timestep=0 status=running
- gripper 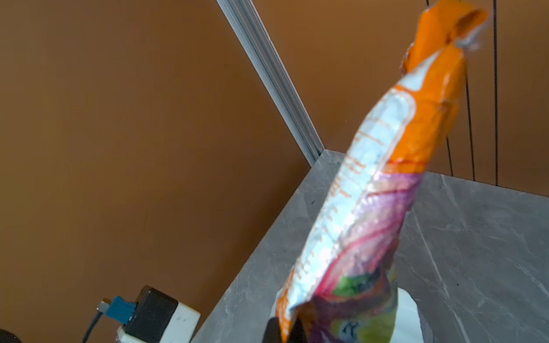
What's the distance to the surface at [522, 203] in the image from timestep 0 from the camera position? about 18.7 inches
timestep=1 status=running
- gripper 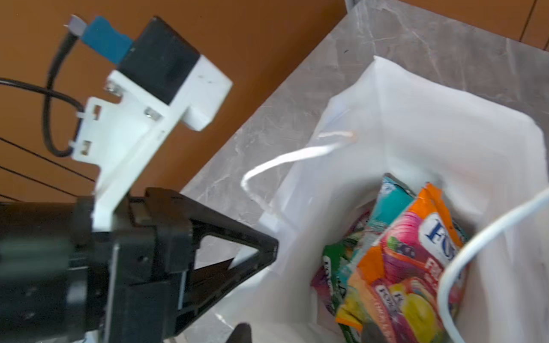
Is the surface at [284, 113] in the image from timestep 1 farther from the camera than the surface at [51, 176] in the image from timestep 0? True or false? true
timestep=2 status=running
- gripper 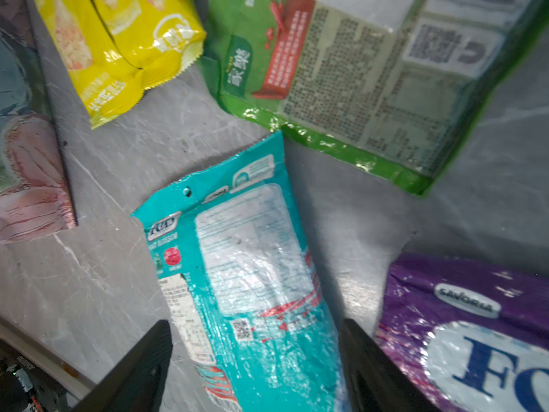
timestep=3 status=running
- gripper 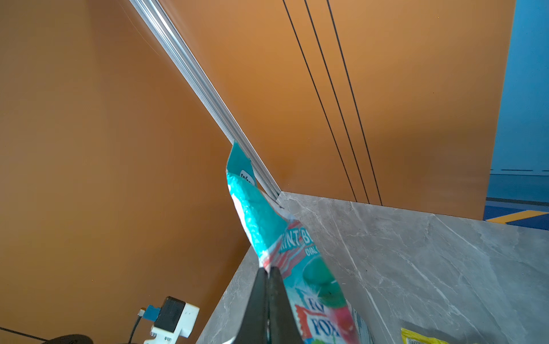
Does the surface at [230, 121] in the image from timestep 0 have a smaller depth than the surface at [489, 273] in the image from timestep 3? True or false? false
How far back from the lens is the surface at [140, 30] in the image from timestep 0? about 19.2 inches
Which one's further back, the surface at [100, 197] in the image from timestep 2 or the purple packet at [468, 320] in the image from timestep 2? the surface at [100, 197] in the image from timestep 2
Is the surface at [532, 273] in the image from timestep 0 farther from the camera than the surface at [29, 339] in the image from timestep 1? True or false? true
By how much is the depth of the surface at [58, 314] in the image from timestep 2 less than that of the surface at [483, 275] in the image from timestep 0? 6.4 inches
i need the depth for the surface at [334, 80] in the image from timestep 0 about 22.8 inches
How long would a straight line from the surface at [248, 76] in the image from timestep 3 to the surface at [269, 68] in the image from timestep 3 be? about 2.9 inches
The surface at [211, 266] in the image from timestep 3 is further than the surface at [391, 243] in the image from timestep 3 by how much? about 6.1 inches
